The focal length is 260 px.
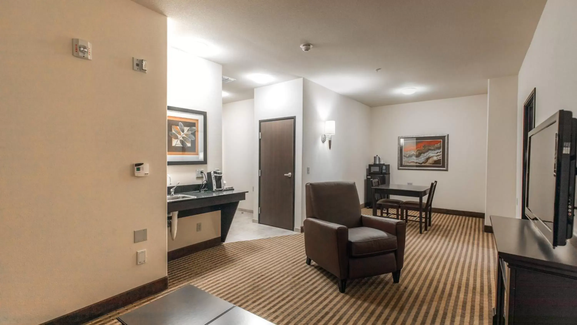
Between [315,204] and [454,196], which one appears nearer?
[315,204]

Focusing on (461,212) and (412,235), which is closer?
(412,235)

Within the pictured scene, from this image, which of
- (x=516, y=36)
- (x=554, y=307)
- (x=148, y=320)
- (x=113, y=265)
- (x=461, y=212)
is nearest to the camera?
(x=554, y=307)

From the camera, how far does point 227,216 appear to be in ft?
12.2

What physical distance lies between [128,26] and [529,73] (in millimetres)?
4293

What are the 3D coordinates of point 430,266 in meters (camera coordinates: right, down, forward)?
(1.66, 1.21, 3.02)

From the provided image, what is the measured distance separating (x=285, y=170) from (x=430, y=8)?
10.1ft

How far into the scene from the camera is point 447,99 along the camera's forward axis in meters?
5.93

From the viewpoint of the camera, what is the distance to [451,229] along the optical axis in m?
4.68

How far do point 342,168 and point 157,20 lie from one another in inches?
167

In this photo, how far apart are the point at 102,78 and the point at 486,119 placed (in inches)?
257

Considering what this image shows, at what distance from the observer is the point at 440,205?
6.07m

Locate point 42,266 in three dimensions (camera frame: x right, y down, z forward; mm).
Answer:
(-1689, 711, 1781)

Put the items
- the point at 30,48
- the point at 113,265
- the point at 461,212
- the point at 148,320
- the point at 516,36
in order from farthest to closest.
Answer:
the point at 461,212 > the point at 516,36 > the point at 113,265 > the point at 30,48 > the point at 148,320

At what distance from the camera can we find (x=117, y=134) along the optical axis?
7.13 feet

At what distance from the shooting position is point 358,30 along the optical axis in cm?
277

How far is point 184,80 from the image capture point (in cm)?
332

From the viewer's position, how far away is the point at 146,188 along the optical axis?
2367mm

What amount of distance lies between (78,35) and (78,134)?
0.74 meters

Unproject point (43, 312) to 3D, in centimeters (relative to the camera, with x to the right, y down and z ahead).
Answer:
(-169, 104, 179)

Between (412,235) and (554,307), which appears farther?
(412,235)

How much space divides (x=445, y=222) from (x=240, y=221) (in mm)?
4105

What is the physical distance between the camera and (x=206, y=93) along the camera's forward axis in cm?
355
